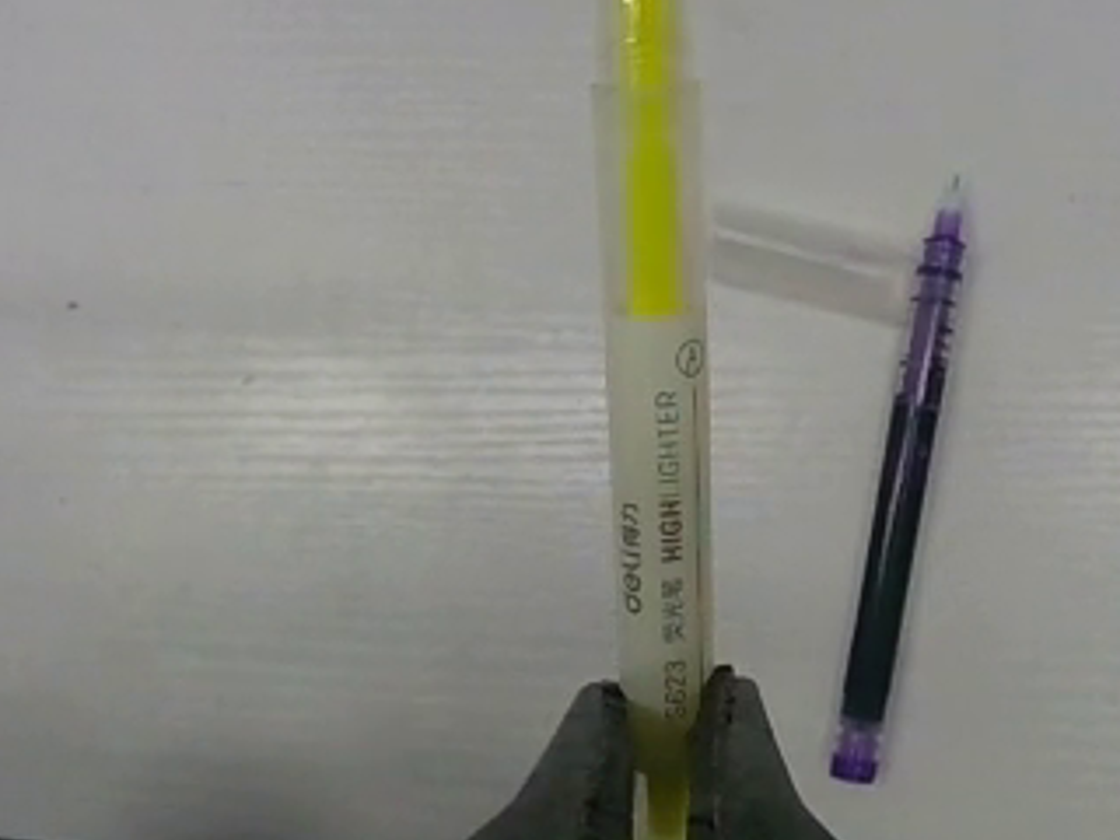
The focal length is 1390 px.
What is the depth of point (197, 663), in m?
0.305
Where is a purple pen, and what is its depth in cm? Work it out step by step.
Location: (908, 456)
Opposite edges: (850, 781), (957, 178)
Apparent size = sqrt((957 - 850)^2 + (781 - 178)^2) = 612 px
True size ≈ 12.3 cm
Distance = focal length * true size / apparent size = 1390 * 12.3 / 612 = 27.9 cm
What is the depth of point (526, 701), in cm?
29.2
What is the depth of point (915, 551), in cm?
27.8
